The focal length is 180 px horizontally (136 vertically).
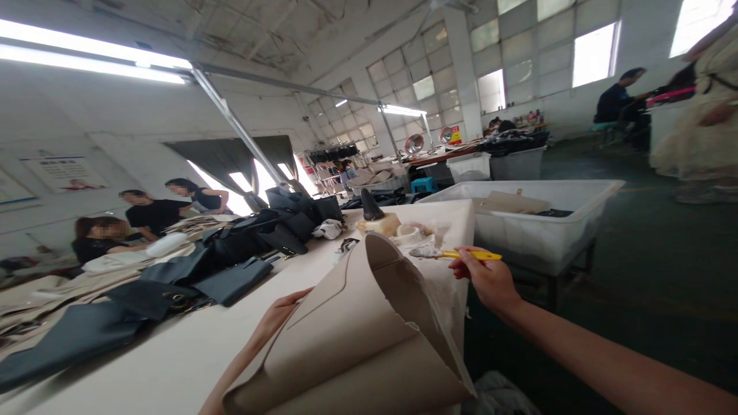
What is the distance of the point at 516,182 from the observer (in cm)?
107.5

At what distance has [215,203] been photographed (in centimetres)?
226.2

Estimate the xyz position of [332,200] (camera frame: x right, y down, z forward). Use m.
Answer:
(-0.207, -0.058, 0.948)

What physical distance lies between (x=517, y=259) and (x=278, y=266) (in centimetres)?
99.4

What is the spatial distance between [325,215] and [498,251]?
2.816 feet

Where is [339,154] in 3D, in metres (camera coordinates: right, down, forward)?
(-1.373, -3.023, 7.572)

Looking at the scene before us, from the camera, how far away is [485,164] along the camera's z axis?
7.883 ft

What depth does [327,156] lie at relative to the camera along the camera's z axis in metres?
6.951

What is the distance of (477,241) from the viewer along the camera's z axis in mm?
953

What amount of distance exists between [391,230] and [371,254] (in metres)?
0.181

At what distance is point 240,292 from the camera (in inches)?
21.63

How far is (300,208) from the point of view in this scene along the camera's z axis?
2.736 ft

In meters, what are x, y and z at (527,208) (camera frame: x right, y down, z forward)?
(0.813, -0.005, 0.965)

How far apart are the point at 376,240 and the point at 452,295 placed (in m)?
0.201

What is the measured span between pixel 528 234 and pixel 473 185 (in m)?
0.712

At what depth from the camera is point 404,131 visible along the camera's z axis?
784.9 cm

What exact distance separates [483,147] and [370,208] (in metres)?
3.114

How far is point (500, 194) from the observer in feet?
3.749
